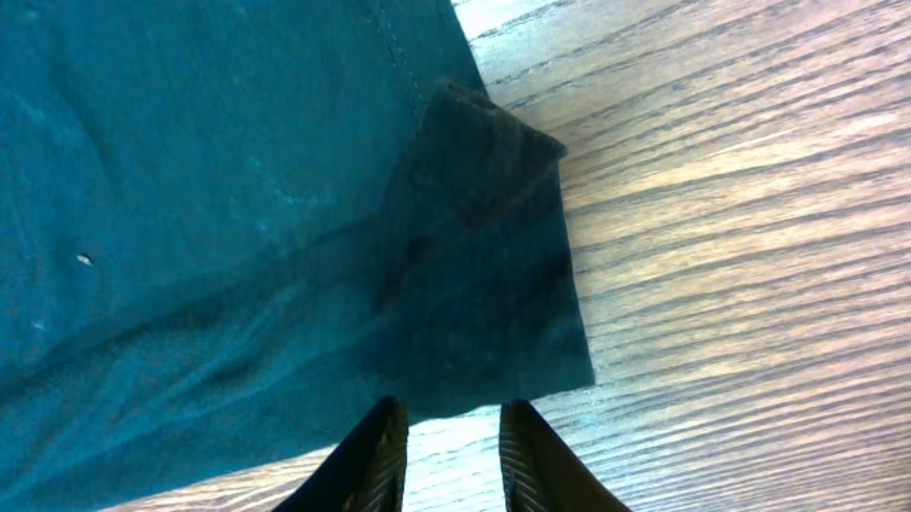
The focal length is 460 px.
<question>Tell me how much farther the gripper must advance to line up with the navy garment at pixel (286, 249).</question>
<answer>5.9 cm.</answer>
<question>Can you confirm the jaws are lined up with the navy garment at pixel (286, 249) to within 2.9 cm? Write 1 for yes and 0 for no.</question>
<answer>0</answer>
